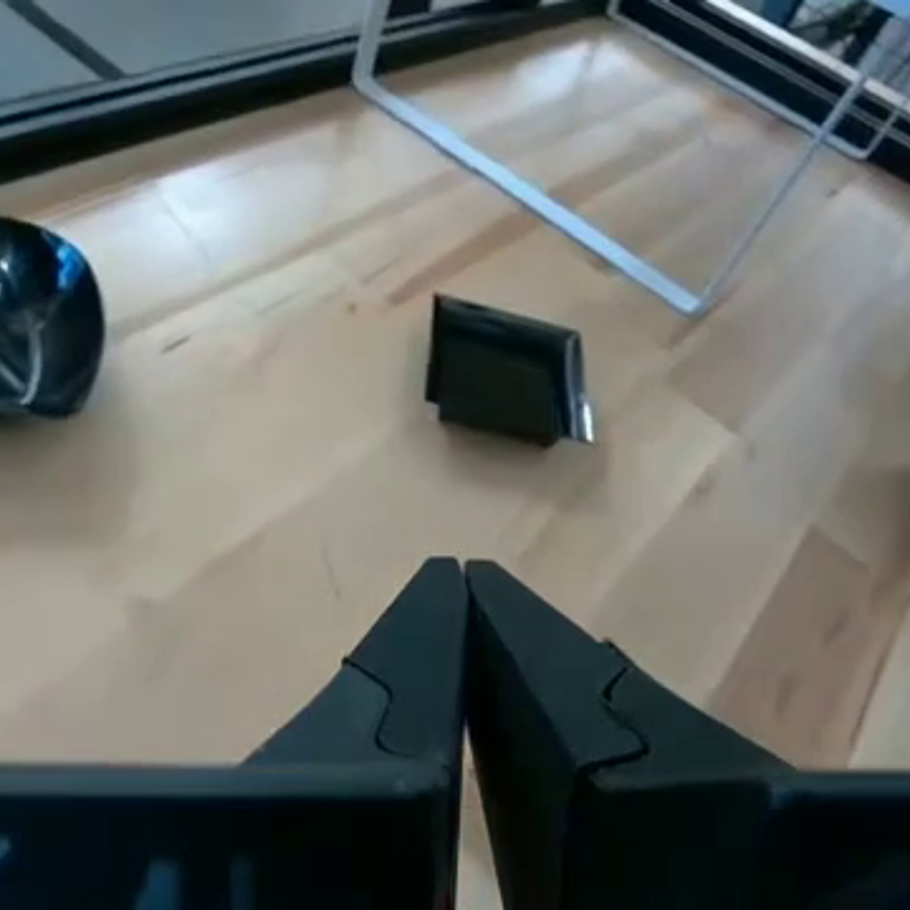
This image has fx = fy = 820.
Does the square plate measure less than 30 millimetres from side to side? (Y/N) N
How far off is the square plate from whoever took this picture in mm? 319 millimetres
